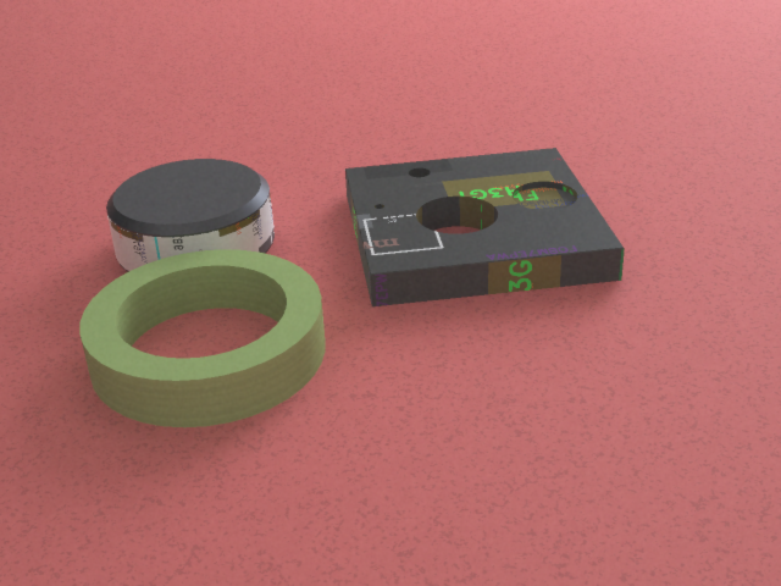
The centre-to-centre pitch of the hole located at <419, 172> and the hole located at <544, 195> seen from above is 7.4 cm.
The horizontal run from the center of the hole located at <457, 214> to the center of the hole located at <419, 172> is 5.5 cm.
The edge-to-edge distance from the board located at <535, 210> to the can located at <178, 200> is 4.3 cm.
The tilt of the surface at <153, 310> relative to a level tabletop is 90 degrees.
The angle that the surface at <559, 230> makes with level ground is 0 degrees.
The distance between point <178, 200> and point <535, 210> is 18.3 cm.
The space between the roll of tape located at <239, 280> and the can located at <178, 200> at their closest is 0.6 cm.
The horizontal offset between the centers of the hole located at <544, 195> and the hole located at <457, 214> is 5.0 cm.
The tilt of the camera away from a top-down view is 58 degrees.
